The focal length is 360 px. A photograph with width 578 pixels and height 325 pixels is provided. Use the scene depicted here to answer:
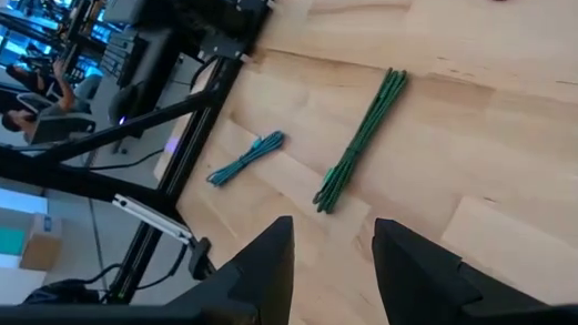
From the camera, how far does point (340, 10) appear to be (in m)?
0.500

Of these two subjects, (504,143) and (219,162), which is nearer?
(504,143)

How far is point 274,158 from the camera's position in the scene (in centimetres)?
50.2

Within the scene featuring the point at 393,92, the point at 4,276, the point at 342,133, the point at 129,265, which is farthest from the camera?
the point at 4,276

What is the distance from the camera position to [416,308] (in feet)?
0.248

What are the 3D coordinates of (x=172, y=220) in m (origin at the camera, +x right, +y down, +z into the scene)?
(-0.203, 0.101, 0.636)

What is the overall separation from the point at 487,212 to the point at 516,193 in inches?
0.95

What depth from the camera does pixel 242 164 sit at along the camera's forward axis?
1.788 feet

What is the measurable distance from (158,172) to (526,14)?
2.234ft

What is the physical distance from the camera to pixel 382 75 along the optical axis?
1.308 ft

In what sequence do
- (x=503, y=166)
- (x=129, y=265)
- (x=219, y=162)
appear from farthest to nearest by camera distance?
(x=129, y=265)
(x=219, y=162)
(x=503, y=166)

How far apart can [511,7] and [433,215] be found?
0.644 ft

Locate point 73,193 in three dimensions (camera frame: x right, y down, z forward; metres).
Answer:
(-0.353, 0.051, 0.602)

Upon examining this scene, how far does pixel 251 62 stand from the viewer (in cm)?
64.6

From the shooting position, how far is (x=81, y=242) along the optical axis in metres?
4.138

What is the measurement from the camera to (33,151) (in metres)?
0.564

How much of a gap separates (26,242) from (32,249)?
0.258 m

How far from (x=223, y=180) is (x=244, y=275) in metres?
0.512

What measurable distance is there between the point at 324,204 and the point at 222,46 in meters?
0.444

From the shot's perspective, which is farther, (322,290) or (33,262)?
(33,262)

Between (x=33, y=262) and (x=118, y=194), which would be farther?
(x=33, y=262)

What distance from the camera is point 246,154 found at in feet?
1.768

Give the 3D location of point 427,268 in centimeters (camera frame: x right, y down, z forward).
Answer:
(2.8, 2.1, 7.1)
